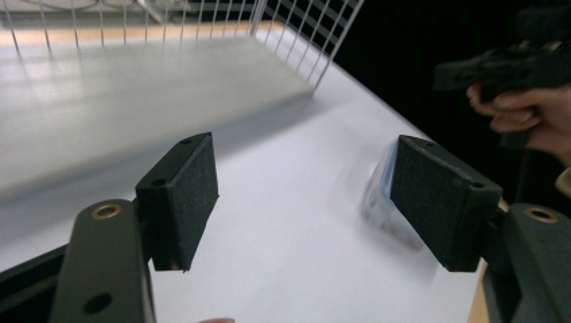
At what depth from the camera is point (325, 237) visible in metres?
0.28

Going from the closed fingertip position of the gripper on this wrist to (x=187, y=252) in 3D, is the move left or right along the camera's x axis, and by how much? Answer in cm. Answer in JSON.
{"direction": "left", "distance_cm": 3.8}

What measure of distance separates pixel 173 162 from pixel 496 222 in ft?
0.29

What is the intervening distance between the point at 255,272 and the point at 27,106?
0.23 meters

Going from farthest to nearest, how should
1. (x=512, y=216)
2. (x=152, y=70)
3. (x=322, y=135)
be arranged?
(x=322, y=135), (x=152, y=70), (x=512, y=216)

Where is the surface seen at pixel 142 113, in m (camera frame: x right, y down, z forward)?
(-0.138, -0.046, 0.282)

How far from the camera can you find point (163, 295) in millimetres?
196

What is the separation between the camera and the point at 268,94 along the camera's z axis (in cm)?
38.8

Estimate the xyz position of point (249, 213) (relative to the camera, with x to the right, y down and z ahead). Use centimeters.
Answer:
(-3.1, 4.8, 26.8)

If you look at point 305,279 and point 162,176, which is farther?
point 305,279

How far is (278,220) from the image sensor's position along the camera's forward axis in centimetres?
27.4

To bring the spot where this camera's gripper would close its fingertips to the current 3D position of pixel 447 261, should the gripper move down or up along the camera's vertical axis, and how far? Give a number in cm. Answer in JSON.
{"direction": "down", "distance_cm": 2.2}

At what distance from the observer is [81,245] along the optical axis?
0.06m

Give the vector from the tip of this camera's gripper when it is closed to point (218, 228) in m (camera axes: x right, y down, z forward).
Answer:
(-0.066, 0.050, 0.133)

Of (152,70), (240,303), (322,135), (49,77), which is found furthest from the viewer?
(322,135)

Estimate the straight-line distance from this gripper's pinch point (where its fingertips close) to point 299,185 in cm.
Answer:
20.5

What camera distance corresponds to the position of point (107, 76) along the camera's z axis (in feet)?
0.98

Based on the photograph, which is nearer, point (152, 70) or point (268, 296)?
point (268, 296)

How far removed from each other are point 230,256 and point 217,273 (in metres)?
0.02

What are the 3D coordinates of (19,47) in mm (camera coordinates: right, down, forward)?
(-255, -109, 279)

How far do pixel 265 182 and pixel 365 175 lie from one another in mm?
143

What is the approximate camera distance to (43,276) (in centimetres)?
6.2

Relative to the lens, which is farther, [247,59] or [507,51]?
[247,59]

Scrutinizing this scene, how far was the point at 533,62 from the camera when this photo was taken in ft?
0.85

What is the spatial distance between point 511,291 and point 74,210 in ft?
0.82

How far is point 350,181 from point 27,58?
355mm

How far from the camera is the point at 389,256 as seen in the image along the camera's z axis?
0.979 ft
